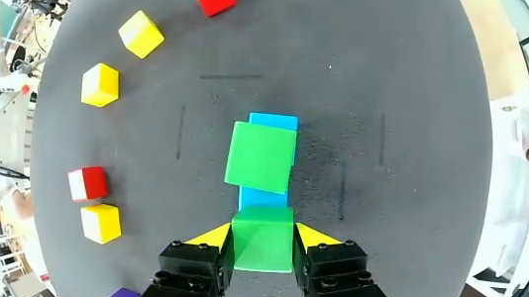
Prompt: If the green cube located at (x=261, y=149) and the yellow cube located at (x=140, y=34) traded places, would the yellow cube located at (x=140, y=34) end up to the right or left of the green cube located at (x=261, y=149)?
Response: Right

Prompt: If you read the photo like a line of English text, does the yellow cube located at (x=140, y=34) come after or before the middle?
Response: Before

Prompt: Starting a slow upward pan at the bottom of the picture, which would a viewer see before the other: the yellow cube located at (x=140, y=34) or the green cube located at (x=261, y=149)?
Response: The green cube

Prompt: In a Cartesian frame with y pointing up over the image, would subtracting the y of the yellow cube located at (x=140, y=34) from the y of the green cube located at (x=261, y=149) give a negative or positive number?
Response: Negative

